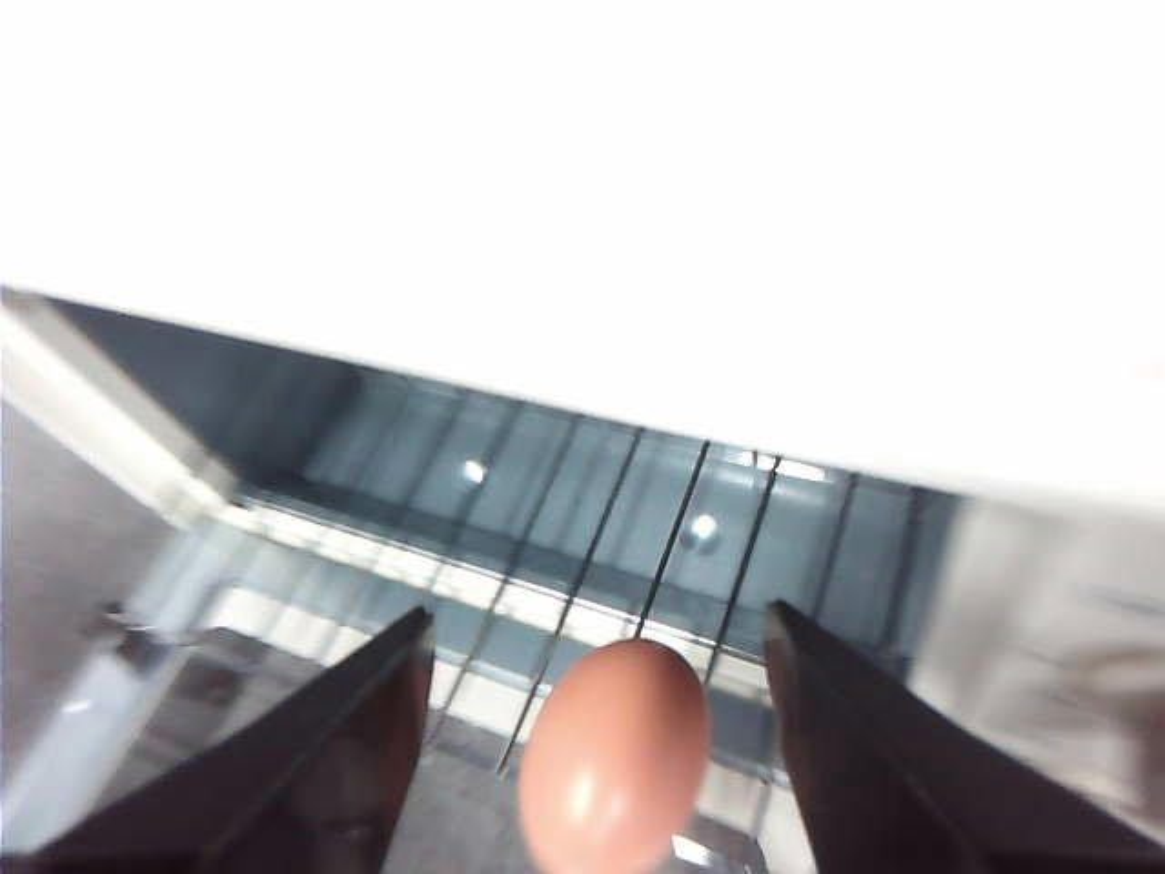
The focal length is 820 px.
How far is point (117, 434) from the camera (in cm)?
28.5
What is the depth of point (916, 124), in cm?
13.7
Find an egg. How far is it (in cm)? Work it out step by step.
Position in the image: (616, 747)
Edge pixels: (523, 756), (707, 756)
Span in pixels = 707 − 523 = 184 px
Actual span ≈ 3.3 cm
Distance from the camera = focal length × actual span ÷ span in pixels = 820 × 3.3 ÷ 184 = 14.7 cm
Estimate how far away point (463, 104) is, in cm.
16.7
